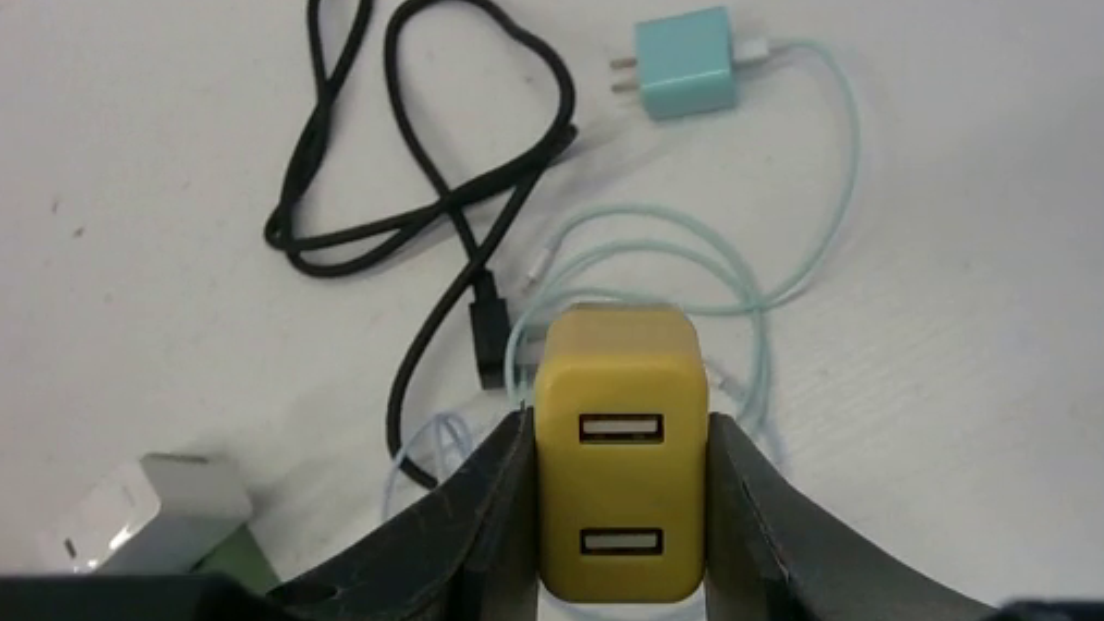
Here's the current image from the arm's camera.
(1) Give the true size of the yellow adapter at (621,380) along its longest axis. Tell me briefly.
Solution: Roughly 4.6 centimeters.
(2) Set the gripper width for the yellow adapter at (621,380): how wide is it? Tell me briefly.
Solution: I'd estimate 2.4 centimeters.
